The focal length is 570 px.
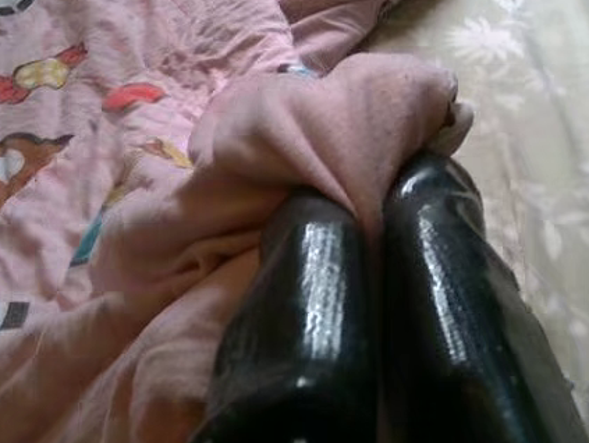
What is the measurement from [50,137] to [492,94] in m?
0.448

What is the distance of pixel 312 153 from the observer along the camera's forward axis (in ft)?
0.272

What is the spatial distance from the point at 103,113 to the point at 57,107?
67 mm

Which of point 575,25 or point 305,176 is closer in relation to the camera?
point 305,176

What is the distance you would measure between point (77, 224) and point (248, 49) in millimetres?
247

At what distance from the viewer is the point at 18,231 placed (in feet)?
1.519

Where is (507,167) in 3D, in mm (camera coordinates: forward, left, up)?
(502, -196, 49)

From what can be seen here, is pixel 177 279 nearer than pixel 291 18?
Yes

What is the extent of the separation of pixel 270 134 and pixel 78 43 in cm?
67.3

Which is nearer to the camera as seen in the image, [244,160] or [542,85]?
[244,160]

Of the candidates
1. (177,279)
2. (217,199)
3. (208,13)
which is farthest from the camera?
(208,13)

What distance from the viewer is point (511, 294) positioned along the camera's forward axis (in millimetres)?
61

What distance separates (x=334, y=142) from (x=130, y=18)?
68.4cm

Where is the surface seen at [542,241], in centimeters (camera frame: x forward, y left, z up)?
(44.0, -20.1, -1.7)

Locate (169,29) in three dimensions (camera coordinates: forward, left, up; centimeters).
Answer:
(66.5, 14.7, 22.5)

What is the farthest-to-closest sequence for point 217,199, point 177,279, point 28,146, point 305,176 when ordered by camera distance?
point 28,146
point 177,279
point 217,199
point 305,176

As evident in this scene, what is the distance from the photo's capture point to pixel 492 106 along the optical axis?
0.561 m

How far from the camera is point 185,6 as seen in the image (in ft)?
2.348

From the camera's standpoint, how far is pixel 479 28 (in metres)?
0.657

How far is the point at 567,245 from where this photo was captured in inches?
17.07

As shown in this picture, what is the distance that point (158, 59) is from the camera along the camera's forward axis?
2.023 ft

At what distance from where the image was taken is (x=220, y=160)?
96 mm

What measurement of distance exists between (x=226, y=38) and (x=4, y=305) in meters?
0.337
